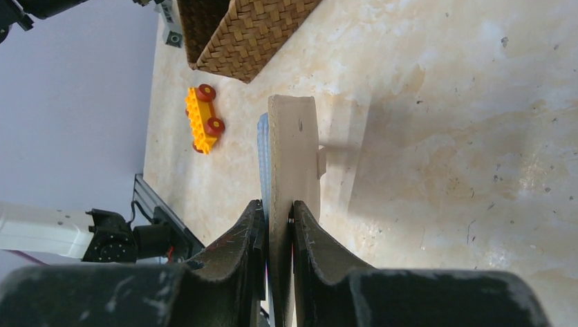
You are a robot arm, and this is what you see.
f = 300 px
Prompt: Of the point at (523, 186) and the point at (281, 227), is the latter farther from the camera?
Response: no

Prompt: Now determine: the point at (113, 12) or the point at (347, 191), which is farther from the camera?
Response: point at (113, 12)

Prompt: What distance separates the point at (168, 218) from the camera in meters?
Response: 0.595

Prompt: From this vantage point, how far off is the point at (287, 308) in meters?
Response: 0.123

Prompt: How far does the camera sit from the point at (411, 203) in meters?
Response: 0.223

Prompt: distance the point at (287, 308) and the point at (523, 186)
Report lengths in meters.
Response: 0.152

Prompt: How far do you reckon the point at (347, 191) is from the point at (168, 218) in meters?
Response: 0.448

